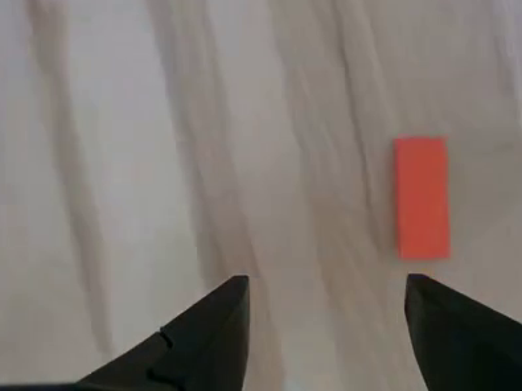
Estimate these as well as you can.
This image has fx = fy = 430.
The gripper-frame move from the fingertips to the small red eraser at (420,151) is 4.3cm right, 2.1cm up and 7.0cm forward.
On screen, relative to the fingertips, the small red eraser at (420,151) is higher.
